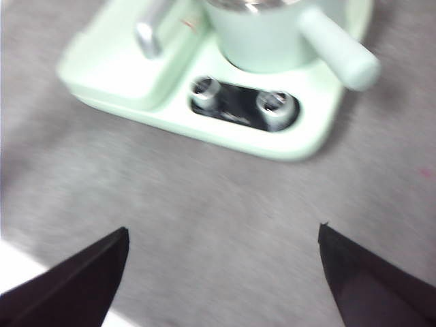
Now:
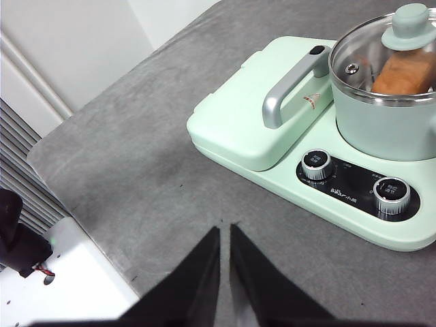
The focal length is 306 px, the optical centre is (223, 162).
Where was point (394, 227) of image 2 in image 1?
[286, 140]
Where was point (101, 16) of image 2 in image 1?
out of view
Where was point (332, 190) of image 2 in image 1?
[225, 116]
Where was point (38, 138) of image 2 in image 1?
out of view
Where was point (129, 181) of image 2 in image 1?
[12, 154]
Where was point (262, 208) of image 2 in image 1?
[165, 150]
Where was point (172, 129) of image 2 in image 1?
[49, 84]
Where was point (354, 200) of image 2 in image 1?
[247, 122]
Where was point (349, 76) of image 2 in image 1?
out of view
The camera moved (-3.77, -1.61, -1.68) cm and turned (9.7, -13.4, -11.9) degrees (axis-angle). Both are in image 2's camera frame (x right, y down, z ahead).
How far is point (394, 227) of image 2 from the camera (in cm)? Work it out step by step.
Match in image 1: (286, 140)
Lens distortion: small
Corrected for the turn = (286, 140) rotated by (-9.7, 13.4, 11.9) degrees = (364, 215)
Parallax in x = 364 − 394 = -30 px
Pixels from centre = 364 − 223 = 141 px
Depth = (focal length × move right − pixels from centre × move ahead) / parallax = (306 × (-3.77) − 141 × (-1.68)) / (-30) = (-1153.62 − (-236.88)) / (-30) = -916.74 / (-30) = 30.6 cm
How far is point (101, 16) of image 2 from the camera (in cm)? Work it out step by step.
Match in image 1: out of view, so can't triangulate
Estimated depth ≈ 134.3 cm
